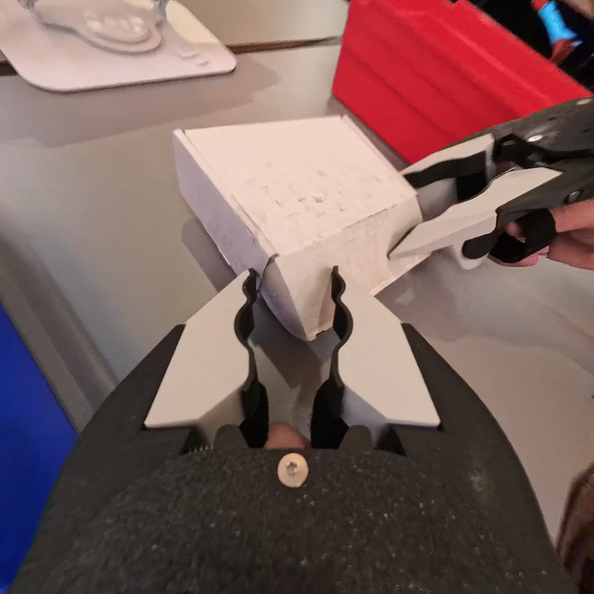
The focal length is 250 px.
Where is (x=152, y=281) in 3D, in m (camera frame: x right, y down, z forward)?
(-0.106, -0.012, 0.183)

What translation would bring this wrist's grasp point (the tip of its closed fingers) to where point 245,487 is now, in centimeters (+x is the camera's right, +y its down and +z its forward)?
(-1.0, 5.0, -10.5)

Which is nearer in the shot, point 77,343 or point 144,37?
point 77,343

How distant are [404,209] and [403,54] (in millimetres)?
212

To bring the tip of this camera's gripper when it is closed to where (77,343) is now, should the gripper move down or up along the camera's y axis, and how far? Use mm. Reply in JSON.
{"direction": "down", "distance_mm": 44}

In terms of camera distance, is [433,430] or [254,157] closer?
[433,430]

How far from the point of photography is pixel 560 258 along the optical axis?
0.203 m

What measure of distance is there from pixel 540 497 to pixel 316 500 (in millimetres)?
258

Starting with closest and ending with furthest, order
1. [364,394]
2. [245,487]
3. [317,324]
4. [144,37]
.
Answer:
[245,487]
[364,394]
[317,324]
[144,37]

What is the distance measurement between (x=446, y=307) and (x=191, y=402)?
0.824 feet

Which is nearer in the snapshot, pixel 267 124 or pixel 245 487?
pixel 245 487

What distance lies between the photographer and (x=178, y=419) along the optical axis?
0.062m

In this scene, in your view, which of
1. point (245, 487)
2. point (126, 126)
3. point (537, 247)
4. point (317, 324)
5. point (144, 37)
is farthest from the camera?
point (144, 37)

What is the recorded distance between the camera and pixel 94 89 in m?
0.246

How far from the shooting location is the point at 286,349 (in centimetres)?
18.7

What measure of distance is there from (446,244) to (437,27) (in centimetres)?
44.1

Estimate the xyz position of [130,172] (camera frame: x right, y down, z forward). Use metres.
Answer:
(-0.145, -0.108, 0.217)

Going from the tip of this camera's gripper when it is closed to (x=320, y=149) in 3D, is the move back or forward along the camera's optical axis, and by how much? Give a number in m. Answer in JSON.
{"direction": "forward", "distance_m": 0.034}

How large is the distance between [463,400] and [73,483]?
93 mm

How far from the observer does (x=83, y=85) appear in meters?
0.240

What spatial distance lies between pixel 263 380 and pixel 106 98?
1.023 ft

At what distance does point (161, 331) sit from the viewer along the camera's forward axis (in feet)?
0.559

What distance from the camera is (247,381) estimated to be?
0.235 ft

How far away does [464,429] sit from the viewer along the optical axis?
61 millimetres

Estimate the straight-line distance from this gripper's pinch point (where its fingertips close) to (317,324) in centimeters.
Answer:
3.4

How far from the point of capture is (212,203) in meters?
0.158

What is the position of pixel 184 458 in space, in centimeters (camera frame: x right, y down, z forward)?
(-2.3, 3.3, 5.1)
